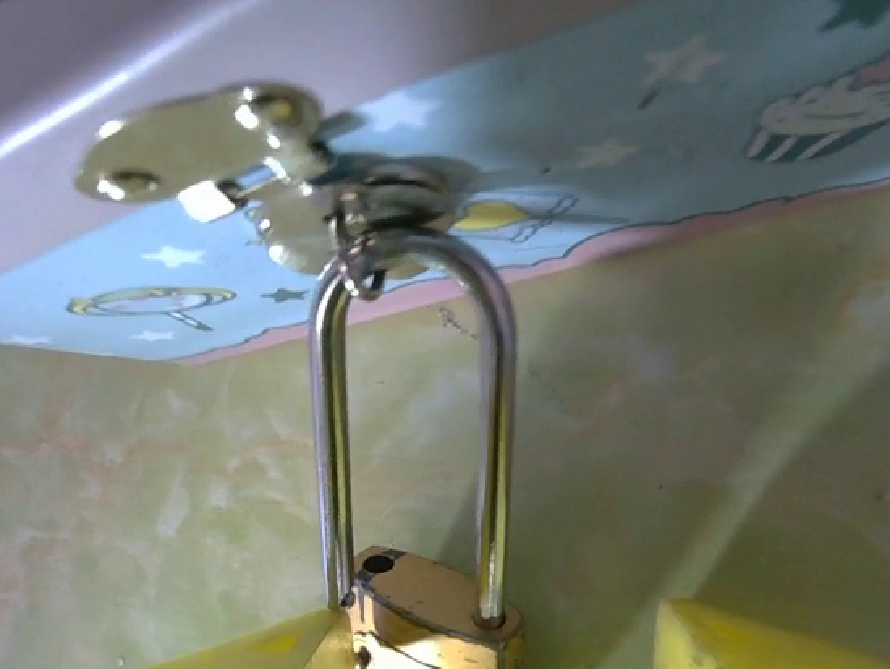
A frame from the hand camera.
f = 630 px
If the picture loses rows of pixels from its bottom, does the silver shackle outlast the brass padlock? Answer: yes
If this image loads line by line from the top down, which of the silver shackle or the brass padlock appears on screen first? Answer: the silver shackle
